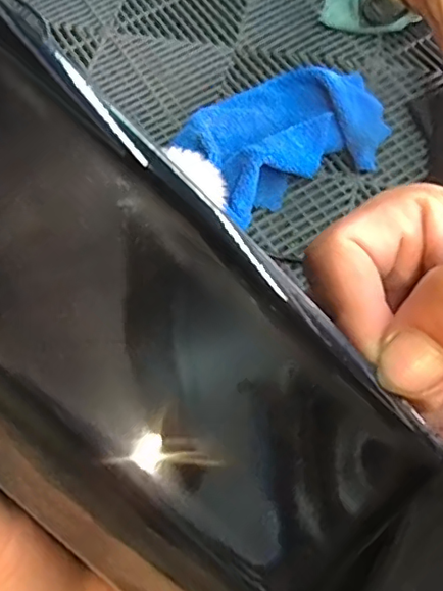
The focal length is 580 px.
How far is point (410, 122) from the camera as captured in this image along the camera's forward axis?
0.74 meters

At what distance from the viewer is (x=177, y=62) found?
31.92 inches

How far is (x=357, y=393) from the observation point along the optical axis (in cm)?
15.8

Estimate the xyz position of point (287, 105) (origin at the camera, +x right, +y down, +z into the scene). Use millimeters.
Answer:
(84, -242, 722)

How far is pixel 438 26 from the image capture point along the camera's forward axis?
0.73 metres

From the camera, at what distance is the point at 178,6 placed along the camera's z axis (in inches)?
33.55

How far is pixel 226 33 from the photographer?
32.51 inches

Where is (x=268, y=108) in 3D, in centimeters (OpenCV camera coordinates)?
(6.1, -23.9, 72.7)

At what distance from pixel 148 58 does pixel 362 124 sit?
12.87 inches

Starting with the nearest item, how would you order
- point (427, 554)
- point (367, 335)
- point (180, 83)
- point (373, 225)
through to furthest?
point (367, 335) < point (373, 225) < point (427, 554) < point (180, 83)

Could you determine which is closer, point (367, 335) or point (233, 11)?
point (367, 335)

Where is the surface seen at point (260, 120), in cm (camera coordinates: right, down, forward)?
(5.0, -22.1, 72.0)

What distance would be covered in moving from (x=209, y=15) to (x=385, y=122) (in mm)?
322

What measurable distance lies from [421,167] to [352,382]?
0.63 meters

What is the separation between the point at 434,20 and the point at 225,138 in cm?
31.7

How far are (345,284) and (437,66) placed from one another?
723 millimetres

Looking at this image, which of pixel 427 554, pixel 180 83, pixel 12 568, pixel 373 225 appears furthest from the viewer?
pixel 180 83

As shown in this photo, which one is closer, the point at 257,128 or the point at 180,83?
the point at 257,128

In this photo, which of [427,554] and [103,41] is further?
[103,41]

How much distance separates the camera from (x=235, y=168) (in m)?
0.69

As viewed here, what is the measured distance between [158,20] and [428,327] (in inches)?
32.52

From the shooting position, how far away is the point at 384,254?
0.18m

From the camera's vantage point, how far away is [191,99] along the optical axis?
78.0 cm
